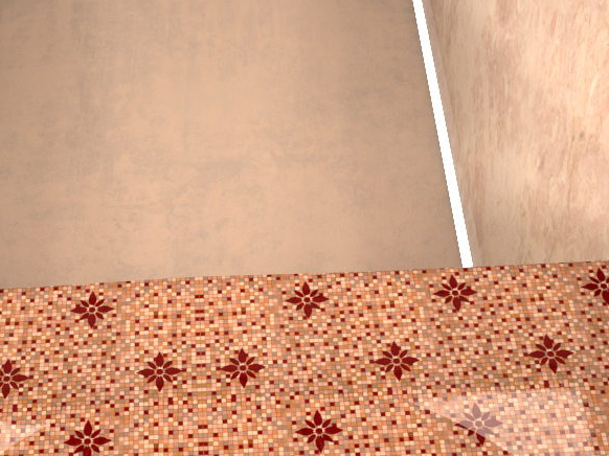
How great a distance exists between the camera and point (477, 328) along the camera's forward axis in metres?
3.50

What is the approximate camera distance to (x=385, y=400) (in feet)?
10.9

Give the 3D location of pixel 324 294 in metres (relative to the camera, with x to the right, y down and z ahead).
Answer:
(0.08, 0.26, 3.56)

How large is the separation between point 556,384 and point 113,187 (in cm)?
487

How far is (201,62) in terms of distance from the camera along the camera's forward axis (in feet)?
27.3

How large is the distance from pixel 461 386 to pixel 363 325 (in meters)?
0.42

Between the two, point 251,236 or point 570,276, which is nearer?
point 570,276

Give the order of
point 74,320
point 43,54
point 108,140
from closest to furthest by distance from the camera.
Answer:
point 74,320
point 108,140
point 43,54

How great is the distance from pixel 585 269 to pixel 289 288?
115 centimetres

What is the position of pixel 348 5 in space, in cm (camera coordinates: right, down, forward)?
(39, -201, 876)

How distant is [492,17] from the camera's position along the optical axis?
660cm

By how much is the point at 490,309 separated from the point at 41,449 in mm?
1747

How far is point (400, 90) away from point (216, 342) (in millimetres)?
5166

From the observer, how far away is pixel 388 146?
784cm

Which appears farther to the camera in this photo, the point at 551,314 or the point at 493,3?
the point at 493,3

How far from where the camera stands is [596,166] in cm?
484

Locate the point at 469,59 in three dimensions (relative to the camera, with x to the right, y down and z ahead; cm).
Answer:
(122, -125, 721)

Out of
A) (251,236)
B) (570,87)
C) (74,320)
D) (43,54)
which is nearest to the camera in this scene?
(74,320)

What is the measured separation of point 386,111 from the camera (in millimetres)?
8060

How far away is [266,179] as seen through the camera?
25.0 feet

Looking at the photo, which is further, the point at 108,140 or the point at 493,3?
the point at 108,140

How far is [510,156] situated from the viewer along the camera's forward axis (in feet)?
20.5

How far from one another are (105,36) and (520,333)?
19.6 ft
